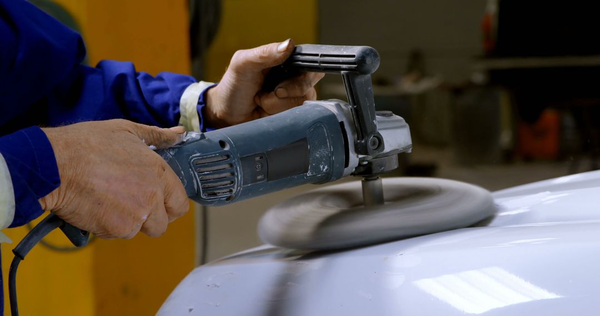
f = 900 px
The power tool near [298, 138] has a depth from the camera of 0.814 m.
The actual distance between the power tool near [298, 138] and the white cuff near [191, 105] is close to 0.218 m.
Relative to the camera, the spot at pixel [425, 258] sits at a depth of 0.758 m.
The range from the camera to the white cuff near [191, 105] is 0.994 m.
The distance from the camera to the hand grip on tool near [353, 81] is 0.814 m.
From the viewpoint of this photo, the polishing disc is 0.825 m away.
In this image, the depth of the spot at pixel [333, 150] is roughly 0.826 m.
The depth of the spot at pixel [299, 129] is 0.817 m.
